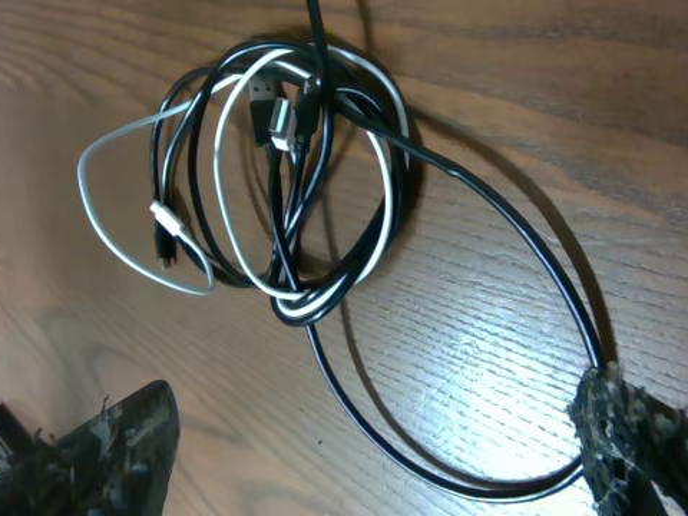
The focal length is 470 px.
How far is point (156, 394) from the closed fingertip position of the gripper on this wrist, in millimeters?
41

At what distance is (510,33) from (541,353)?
0.369ft

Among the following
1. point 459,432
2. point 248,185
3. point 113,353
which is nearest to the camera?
point 459,432

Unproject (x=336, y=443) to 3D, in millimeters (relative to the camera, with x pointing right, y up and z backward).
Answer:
(-4, -94, -236)

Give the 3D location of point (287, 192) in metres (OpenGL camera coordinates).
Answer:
(-0.028, 0.032, -0.231)

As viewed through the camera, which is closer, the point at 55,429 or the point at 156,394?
the point at 156,394

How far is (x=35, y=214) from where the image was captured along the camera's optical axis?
0.44m

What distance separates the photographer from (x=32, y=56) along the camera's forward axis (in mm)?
396

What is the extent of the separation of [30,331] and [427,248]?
47.7 cm

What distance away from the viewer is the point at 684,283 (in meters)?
0.13

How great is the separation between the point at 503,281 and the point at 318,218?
92 mm

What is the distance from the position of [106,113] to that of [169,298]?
0.14 meters

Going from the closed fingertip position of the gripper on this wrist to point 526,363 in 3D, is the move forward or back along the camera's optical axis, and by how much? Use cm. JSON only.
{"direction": "forward", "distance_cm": 7.4}

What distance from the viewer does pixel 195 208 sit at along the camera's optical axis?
0.884 ft

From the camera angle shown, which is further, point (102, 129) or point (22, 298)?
point (22, 298)

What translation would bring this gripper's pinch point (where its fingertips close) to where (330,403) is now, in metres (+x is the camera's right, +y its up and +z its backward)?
(-0.011, -0.039, -0.140)

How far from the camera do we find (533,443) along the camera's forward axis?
17.1cm

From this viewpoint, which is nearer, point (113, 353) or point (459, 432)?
point (459, 432)

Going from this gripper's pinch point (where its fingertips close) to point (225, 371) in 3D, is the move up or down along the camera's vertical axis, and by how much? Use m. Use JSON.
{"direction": "down", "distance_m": 0.035}

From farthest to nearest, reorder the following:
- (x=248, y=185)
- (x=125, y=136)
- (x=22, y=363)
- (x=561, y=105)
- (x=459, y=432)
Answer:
1. (x=22, y=363)
2. (x=125, y=136)
3. (x=248, y=185)
4. (x=459, y=432)
5. (x=561, y=105)

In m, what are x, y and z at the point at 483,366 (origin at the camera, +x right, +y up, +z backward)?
(0.055, -0.042, -0.180)

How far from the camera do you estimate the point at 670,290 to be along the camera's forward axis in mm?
137

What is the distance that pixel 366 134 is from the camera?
19.8 centimetres

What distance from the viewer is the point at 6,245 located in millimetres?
502

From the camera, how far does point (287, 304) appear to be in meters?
0.22

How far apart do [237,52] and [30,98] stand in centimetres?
29.5

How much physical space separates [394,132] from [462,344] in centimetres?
8.8
